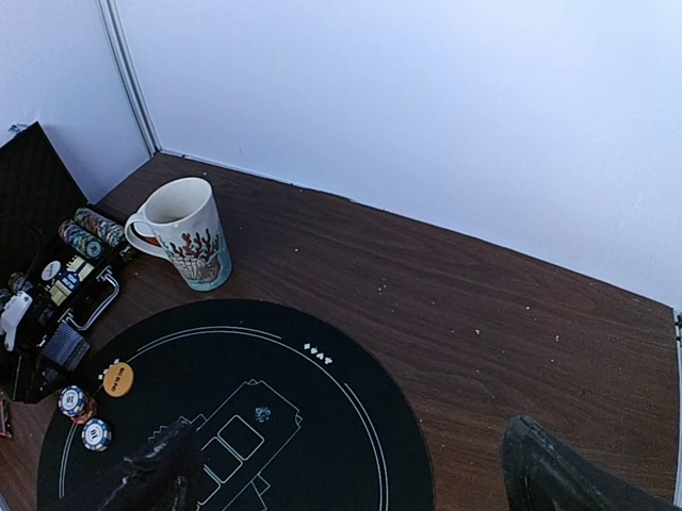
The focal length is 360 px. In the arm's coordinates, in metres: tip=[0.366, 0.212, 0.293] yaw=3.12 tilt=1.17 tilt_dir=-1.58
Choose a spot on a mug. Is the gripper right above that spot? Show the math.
Mug: pixel (188, 224)
Spot straight below the gripper: (361, 506)
Offset right in the picture ≈ -0.190 m
Offset up in the picture ≈ 0.272 m
Picture right, in the arm's axes = (cos(yaw), sin(yaw)) = (cos(3.12), sin(3.12)) = (-1.000, 0.022)
Picture up, in the arm's axes = (-sin(yaw), cos(yaw)) = (-0.022, -1.000)
Move = offset right × picture right + offset up × picture up = -0.190 × (-1.000, 0.022) + 0.272 × (-0.022, -1.000) = (0.184, -0.276) m
New position = tip + move = (0.366, 0.212) + (0.184, -0.276) = (0.550, -0.064) m
Length of the move = √(0.184² + (-0.276)²) = 0.332 m
Lined up (within 0.02 m)? 0.332 ≥ 0.02, so no
